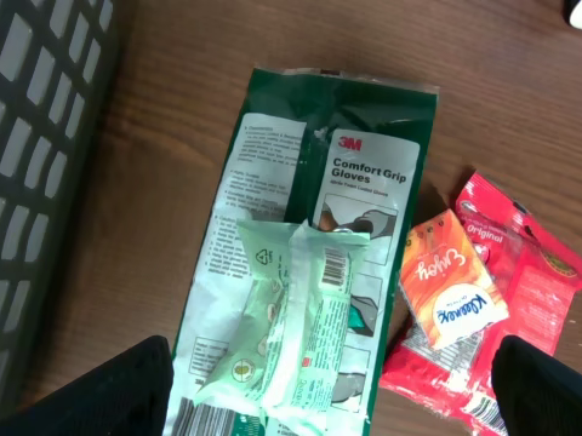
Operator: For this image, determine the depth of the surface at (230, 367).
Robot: 22.5 cm.
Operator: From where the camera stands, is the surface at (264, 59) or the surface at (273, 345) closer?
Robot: The surface at (273, 345).
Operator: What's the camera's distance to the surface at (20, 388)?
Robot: 26.0 cm.
